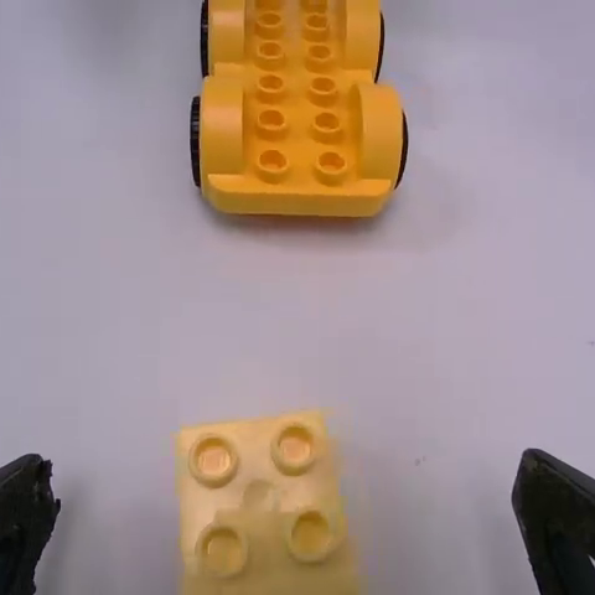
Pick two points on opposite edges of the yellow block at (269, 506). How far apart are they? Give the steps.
Physical size ~ 3.1 cm
Edges: (181, 511), (342, 503)
Apparent size = sqrt((342 - 181)**2 + (511 - 503)**2) = 161 px
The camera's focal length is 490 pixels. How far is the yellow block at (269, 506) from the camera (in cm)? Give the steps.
Depth = focal length * physical size / apparent size = 490 * 3.1 / 161 = 9.4 cm
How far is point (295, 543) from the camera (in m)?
0.089
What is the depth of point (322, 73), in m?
0.154
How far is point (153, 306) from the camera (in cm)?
13.4
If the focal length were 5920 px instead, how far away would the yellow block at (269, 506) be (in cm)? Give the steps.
Depth = focal length * physical size / apparent size = 5920 * 3.1 / 161 = 114.0 cm
